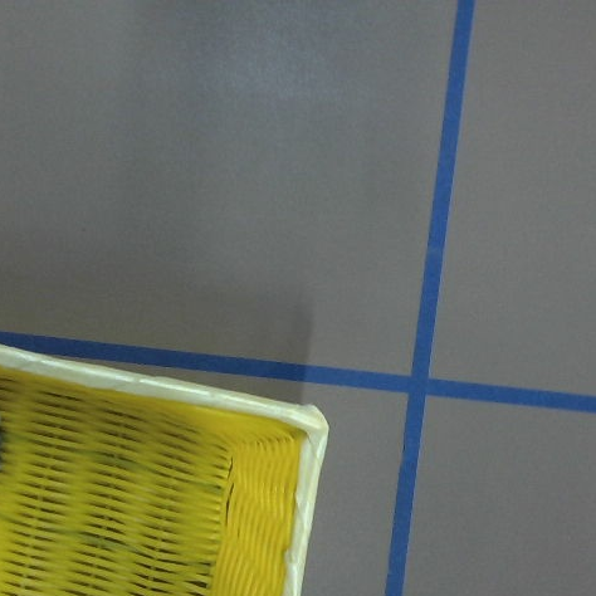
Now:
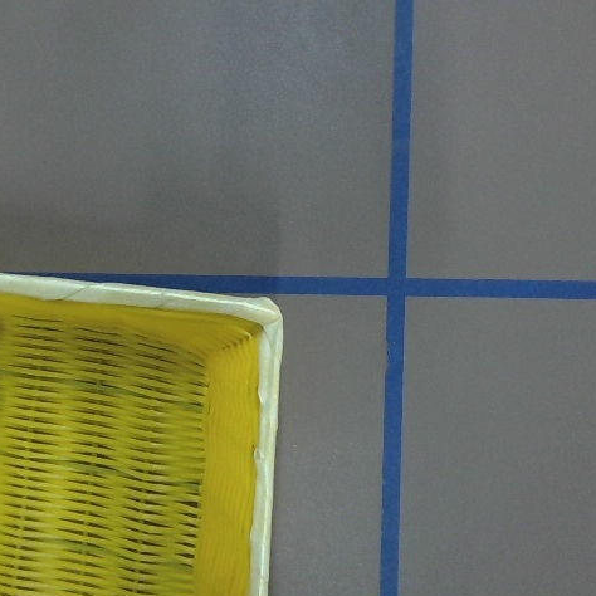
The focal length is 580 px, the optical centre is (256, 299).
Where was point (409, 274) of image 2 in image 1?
[431, 375]
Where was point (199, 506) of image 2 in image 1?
[208, 587]
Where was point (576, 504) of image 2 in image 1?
out of view
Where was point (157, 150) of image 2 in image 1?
[198, 227]
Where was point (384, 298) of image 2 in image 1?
[405, 395]
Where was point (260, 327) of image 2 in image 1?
[304, 433]
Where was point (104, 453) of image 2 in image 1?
[115, 526]
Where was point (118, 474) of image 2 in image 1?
[128, 549]
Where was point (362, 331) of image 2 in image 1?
[381, 425]
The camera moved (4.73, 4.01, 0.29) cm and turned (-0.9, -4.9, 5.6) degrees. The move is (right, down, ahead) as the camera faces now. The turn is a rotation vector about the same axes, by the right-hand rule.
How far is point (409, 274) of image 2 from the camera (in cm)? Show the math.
In image 1: (431, 375)
Lens distortion: small
With the camera's turn undone = (431, 375) rotated by (0.9, 4.9, -5.6) degrees = (493, 348)
Parallax in x = 493 − 409 = 84 px
Pixels from centre = 493 − 256 = 237 px
Depth = (focal length × move right − pixels from centre × move ahead) ÷ parallax = (580 × 4.73 − 237 × 0.29) ÷ 84 = (2743.4 − 68.73) ÷ 84 = 2674.67 ÷ 84 = 31.8 cm
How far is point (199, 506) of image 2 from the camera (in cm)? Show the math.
In image 1: (208, 587)
Lens distortion: small
With the camera's turn undone = (208, 587) rotated by (0.9, 4.9, -5.6) degrees = (285, 576)
Parallax in x = 285 − 199 = 86 px
Pixels from centre = 285 − 256 = 29 px
Depth = (focal length × move right − pixels from centre × move ahead) ÷ parallax = (580 × 4.73 − 29 × 0.29) ÷ 86 = (2743.4 − 8.41) ÷ 86 = 2734.99 ÷ 86 = 31.8 cm
